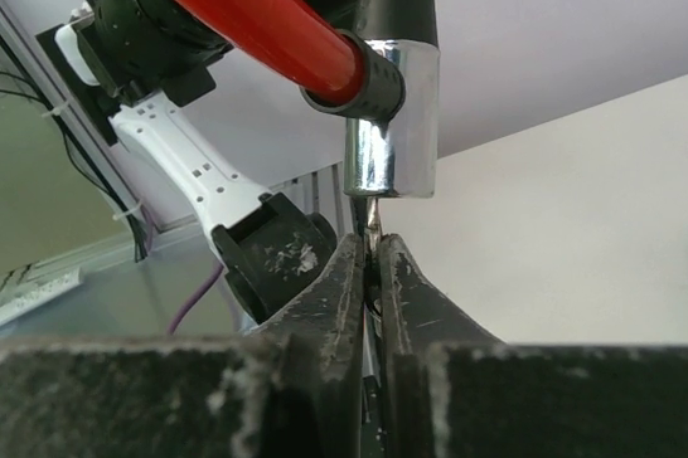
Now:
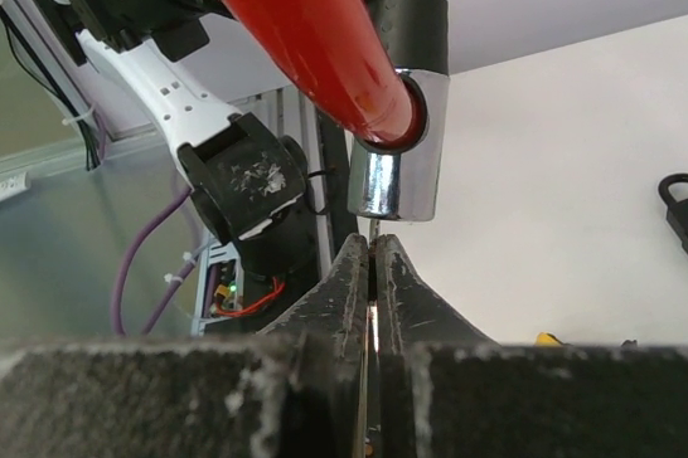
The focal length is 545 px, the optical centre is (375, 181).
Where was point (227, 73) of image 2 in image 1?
[259, 155]
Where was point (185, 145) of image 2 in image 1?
[219, 227]
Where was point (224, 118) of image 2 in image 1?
[256, 199]
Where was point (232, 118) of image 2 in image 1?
[263, 199]
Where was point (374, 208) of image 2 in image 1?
moved
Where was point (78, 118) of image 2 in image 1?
[127, 213]
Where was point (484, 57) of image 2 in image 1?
[512, 125]
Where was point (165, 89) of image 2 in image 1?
[197, 171]
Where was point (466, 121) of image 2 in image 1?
[496, 188]
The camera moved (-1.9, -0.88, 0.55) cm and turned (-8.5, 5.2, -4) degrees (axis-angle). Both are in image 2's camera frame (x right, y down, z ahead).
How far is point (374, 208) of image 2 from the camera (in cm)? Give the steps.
Match in image 1: it moved, so can't triangulate
Depth ≈ 13.5 cm
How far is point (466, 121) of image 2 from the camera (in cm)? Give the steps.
Match in image 1: (496, 188)
Lens distortion: small
Corrected for the turn = (496, 188) rotated by (8.5, -5.2, 4) degrees = (448, 114)
Shift in x = 448 - 466 = -18 px
Pixels from centre = 448 - 375 = 73 px
Depth = (focal length × move right - pixels from centre × move ahead) / shift = (545 × (-1.9) - 73 × 0.55) / (-18) = (-1035.5 - 40.15) / (-18) = -1075.65 / (-18) = 59.8 cm
